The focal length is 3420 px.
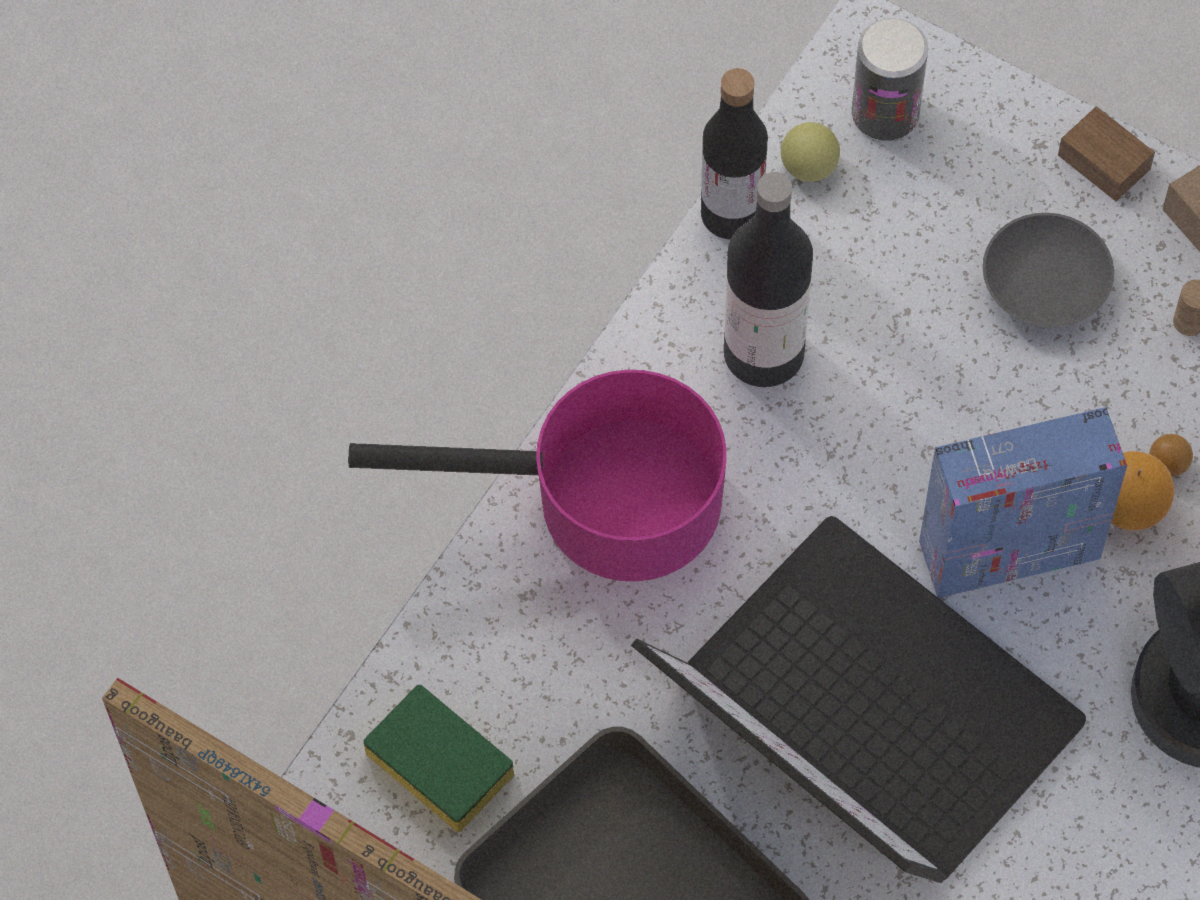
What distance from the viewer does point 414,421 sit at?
13.785ft

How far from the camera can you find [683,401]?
10.174 feet

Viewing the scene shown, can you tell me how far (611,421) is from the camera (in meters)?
3.16

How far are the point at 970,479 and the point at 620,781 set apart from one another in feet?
1.34

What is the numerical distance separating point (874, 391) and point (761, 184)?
0.33m

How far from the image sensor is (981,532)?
2.98 metres

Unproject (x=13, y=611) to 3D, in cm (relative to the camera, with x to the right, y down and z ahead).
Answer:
(-70.3, 19.3, 409.6)

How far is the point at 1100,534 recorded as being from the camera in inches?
120.01

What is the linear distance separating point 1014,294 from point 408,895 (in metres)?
1.01

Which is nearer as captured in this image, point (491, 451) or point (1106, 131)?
point (491, 451)

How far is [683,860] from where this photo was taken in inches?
117.17

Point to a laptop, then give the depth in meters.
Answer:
[879, 701], 3.029 meters

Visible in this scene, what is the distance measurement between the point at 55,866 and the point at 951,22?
1582 mm

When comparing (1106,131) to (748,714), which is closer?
(748,714)

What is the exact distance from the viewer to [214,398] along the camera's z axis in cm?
421.9

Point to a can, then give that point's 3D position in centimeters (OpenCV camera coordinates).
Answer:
[889,79], at (27.1, -34.6, 319.6)

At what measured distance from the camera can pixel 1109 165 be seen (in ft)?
10.65

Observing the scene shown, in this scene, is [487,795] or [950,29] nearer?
[487,795]

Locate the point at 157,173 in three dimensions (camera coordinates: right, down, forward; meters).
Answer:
(-0.565, -0.353, 4.363)
